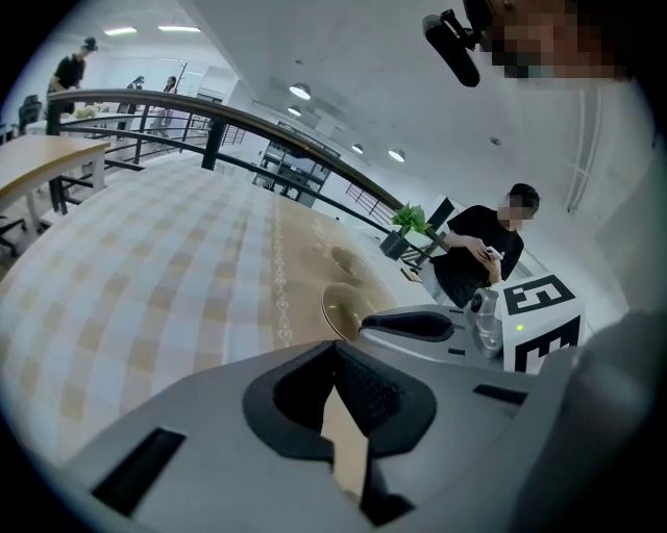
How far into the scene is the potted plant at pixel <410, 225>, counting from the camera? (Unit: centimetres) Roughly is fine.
60 centimetres
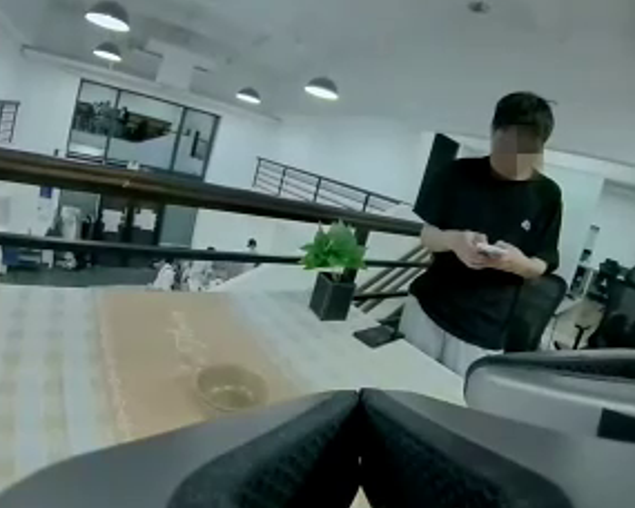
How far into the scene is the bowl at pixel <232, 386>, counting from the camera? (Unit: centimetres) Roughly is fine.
56 centimetres
